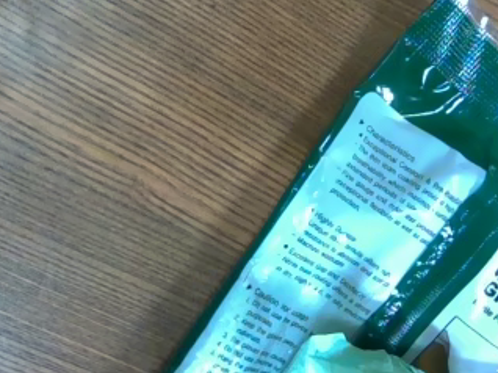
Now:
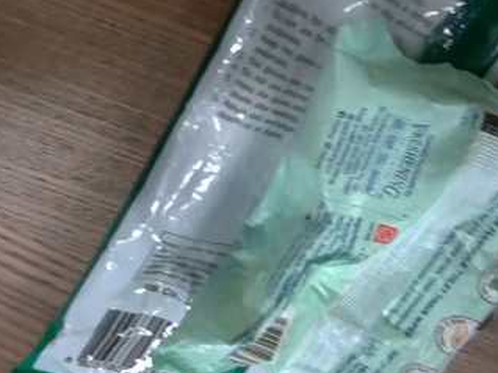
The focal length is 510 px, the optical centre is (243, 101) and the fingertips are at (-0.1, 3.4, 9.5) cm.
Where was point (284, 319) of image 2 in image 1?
out of view
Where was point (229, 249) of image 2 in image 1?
out of view
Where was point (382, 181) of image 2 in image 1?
out of view
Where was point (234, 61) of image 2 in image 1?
[219, 339]
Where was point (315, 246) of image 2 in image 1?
out of view
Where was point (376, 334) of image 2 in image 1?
out of view
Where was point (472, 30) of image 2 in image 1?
[397, 318]
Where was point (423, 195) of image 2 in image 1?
out of view
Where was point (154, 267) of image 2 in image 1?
out of view
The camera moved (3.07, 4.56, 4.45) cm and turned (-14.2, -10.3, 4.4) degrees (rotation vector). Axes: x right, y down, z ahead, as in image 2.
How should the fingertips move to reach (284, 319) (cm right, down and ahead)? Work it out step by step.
Match in image 1: out of view, so can't triangulate
Estimated depth ≈ 14.4 cm
Right of the camera = (x - centre x) * depth / focal length = (284 - 243) * 14.4 / 510 = 1.2 cm
Down from the camera = (y - centre y) * depth / focal length = (319 - 101) * 14.4 / 510 = 6.2 cm
From the fingertips = (right, down, depth) - fingertips = (1.2, 6.2, 14.4) - (-0.1, 3.4, 9.5) = (1.3, 2.8, 4.9) cm
Is that point where the fingertips would close? no
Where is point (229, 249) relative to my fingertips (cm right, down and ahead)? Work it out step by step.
Match in image 1: out of view, so can't triangulate
Estimated depth ≈ 16.2 cm
Right of the camera = (x - centre x) * depth / focal length = (229 - 243) * 16.2 / 510 = -0.4 cm
Down from the camera = (y - centre y) * depth / focal length = (249 - 101) * 16.2 / 510 = 4.7 cm
From the fingertips = (right, down, depth) - fingertips = (-0.4, 4.7, 16.2) - (-0.1, 3.4, 9.5) = (-0.3, 1.3, 6.7) cm
Is that point where the fingertips would close? no
